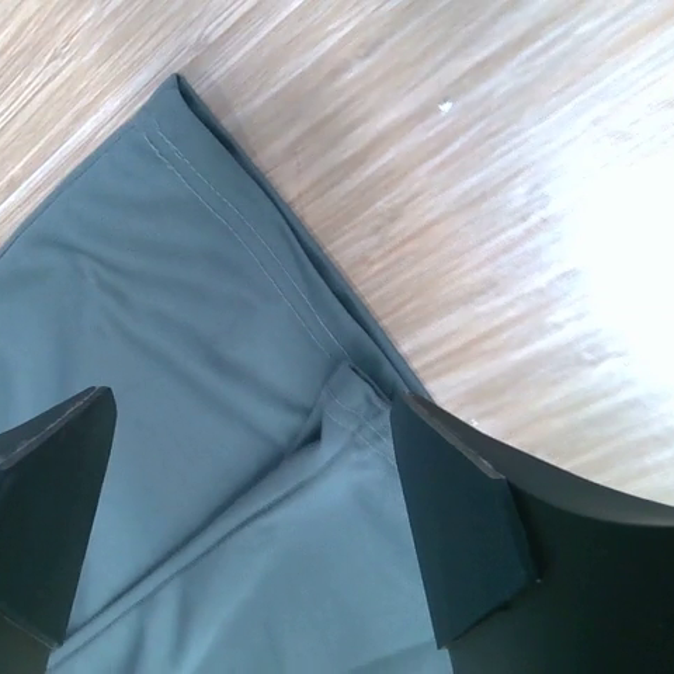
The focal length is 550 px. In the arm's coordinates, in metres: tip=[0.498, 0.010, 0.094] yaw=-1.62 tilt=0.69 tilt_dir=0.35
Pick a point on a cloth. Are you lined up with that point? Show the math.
Cloth: at (164, 281)
Spot straight below the gripper: (308, 338)
Offset right in the image ≈ -0.061 m
Offset up in the image ≈ 0.020 m
Image right, in the arm's axes = (cos(yaw), sin(yaw)) = (cos(-1.62), sin(-1.62)) = (-0.049, -0.999)
Image up, in the arm's axes = (-sin(yaw), cos(yaw)) = (0.999, -0.049)
Move = offset right * image right + offset up * image up = -0.061 * (-0.049, -0.999) + 0.020 * (0.999, -0.049) = (0.023, 0.060) m
Target = tip + move = (0.498, 0.010) + (0.023, 0.060) = (0.521, 0.070) m
Length of the move = sqrt(0.023^2 + 0.060^2) = 0.064 m
Lined up (within 0.02 m)? 0.064 >= 0.02, so no
